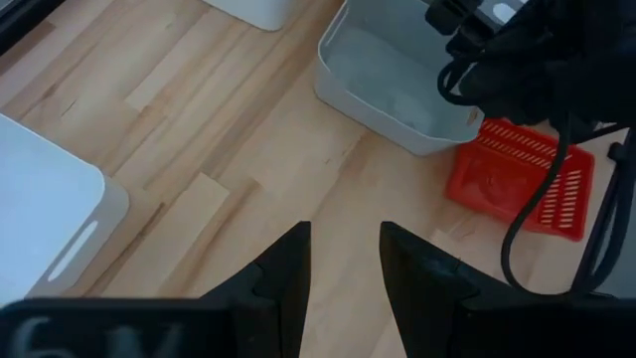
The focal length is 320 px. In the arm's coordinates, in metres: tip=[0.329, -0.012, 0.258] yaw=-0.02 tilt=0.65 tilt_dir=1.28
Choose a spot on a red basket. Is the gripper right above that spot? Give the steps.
Red basket: pixel (504, 160)
Going straight down, the gripper lands at: (283, 263)
Error right in the image ≈ 0.295 m
Error up in the image ≈ 0.135 m
Image right, in the arm's axes = (cos(yaw), sin(yaw)) = (cos(-0.02), sin(-0.02)) = (1.000, -0.020)
Image up, in the arm's axes = (-sin(yaw), cos(yaw)) = (0.020, 1.000)
Move = error right · image right + error up · image up = 0.295 · (1.000, -0.020) + 0.135 · (0.020, 1.000) = (0.298, 0.129) m
Goal = tip + move = (0.329, -0.012) + (0.298, 0.129) = (0.627, 0.117) m
Length of the move = √(0.298² + 0.129²) = 0.325 m
Lined up (within 0.02 m)? 0.325 ≥ 0.02, so no
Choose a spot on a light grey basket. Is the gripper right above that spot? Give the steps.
Light grey basket: pixel (383, 56)
Going straight down, the gripper lands at: (283, 263)
Error right in the image ≈ 0.126 m
Error up in the image ≈ 0.273 m
Image right, in the arm's axes = (cos(yaw), sin(yaw)) = (cos(-0.02), sin(-0.02)) = (1.000, -0.020)
Image up, in the arm's axes = (-sin(yaw), cos(yaw)) = (0.020, 1.000)
Move = error right · image right + error up · image up = 0.126 · (1.000, -0.020) + 0.273 · (0.020, 1.000) = (0.131, 0.270) m
Goal = tip + move = (0.329, -0.012) + (0.131, 0.270) = (0.460, 0.258) m
Length of the move = √(0.131² + 0.270²) = 0.300 m
Lined up (within 0.02 m)? 0.300 ≥ 0.02, so no
